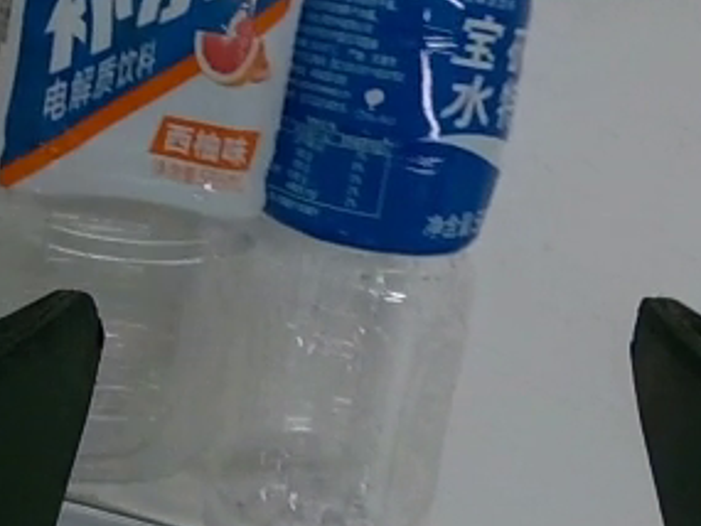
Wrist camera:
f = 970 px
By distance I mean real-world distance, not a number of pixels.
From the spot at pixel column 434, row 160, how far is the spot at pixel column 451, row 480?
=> 0.153 meters
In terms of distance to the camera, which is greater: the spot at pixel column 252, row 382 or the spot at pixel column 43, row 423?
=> the spot at pixel column 252, row 382
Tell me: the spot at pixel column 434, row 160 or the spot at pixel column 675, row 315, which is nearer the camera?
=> the spot at pixel column 675, row 315
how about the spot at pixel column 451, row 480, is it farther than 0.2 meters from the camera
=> yep
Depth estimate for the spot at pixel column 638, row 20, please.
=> 0.298 meters
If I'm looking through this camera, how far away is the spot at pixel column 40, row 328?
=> 0.132 meters
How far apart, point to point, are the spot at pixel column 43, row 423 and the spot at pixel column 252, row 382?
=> 0.149 meters
